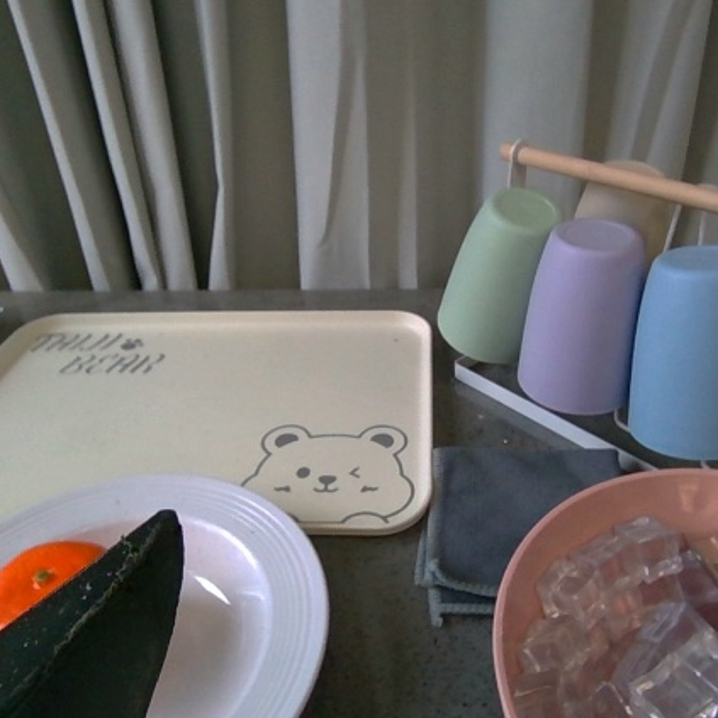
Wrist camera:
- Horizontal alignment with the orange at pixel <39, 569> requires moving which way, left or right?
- left
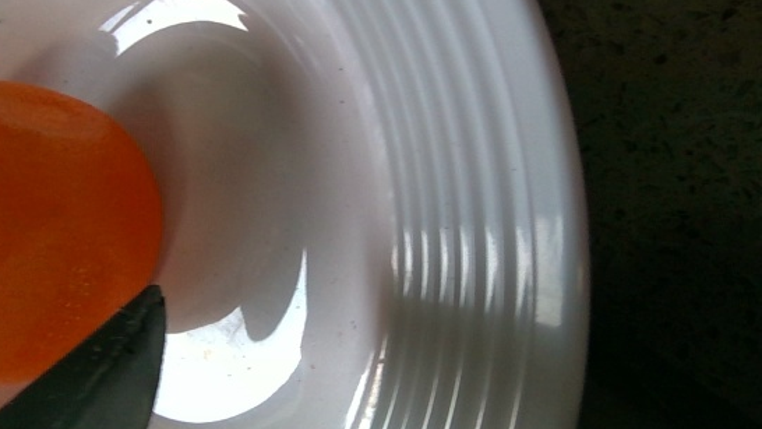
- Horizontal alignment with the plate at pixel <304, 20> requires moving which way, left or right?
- left
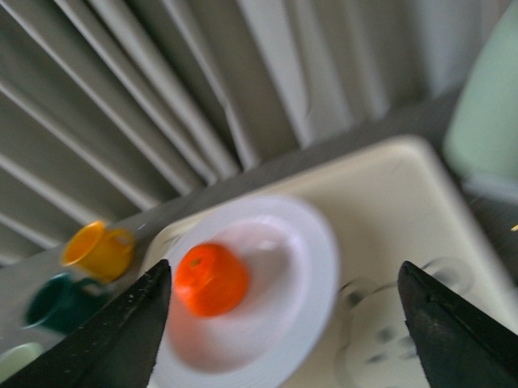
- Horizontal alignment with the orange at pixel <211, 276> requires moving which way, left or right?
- left
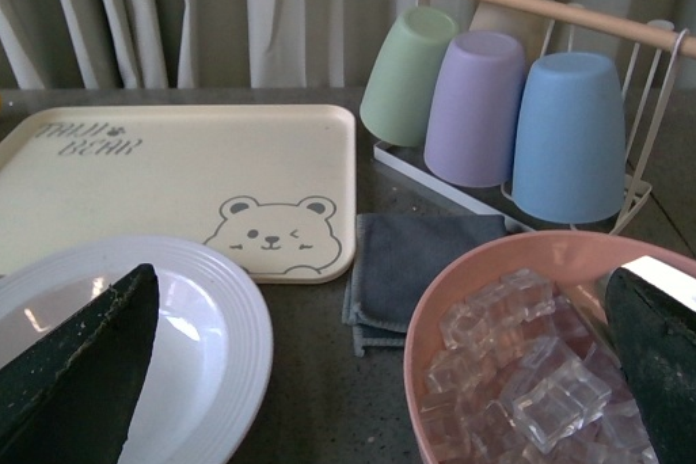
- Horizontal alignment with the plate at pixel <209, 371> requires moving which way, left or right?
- left
